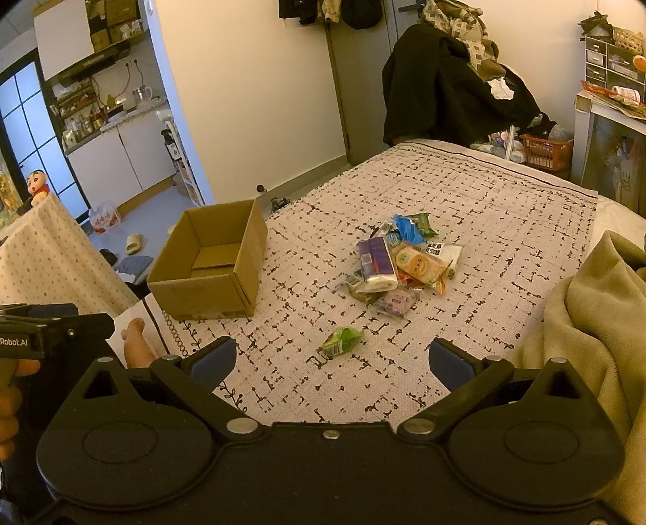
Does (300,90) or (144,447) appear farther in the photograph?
(300,90)

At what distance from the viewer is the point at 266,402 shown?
331 millimetres

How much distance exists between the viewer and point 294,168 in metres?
1.696

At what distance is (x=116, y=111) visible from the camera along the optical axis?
189.9 cm

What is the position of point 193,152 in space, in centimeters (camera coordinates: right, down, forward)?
(-69.4, -56.9, 133.3)

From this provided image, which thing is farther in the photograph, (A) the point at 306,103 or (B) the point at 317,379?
(A) the point at 306,103

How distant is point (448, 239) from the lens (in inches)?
19.14

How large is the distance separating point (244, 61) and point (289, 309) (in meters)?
1.371

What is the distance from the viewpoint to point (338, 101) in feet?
5.462

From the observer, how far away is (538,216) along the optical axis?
1.555 feet

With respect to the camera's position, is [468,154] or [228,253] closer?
[228,253]

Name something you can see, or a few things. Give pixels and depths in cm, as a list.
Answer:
- green snack packet (341, 341): 34.8 cm
- purple-and-white pack (375, 265): 40.4 cm

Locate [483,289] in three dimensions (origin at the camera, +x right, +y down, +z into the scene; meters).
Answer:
(0.207, 0.032, 0.373)

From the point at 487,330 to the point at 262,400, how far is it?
28.5 centimetres

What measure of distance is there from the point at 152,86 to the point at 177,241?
2655 mm

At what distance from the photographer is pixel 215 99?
1.218 metres

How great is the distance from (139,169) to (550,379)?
8.931 ft

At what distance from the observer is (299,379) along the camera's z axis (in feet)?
1.133
